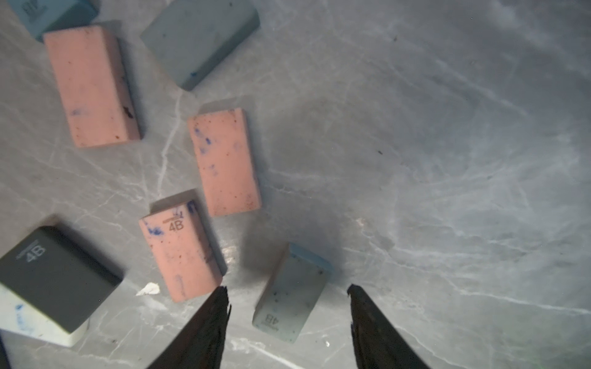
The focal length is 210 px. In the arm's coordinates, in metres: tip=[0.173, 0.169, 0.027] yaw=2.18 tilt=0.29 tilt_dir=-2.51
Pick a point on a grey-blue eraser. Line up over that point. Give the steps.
Grey-blue eraser: at (291, 295)
Going straight down, the gripper lands at: (290, 283)
Error right in the image ≈ 0.000 m
Error up in the image ≈ -0.006 m
Image right, in the arm's axes = (cos(yaw), sin(yaw)) = (cos(2.18), sin(2.18)) = (-0.572, 0.820)
Image up, in the arm's axes = (-sin(yaw), cos(yaw)) = (-0.820, -0.572)
Move = error right × image right + error up × image up = 0.000 × (-0.572, 0.820) + (-0.006) × (-0.820, -0.572) = (0.005, 0.003) m
Target = tip + move = (0.173, 0.169) + (0.005, 0.003) = (0.178, 0.172) m
Length of the move = √(0.005² + 0.003²) = 0.006 m
Already lined up (within 0.02 m)? 0.006 < 0.02, so yes
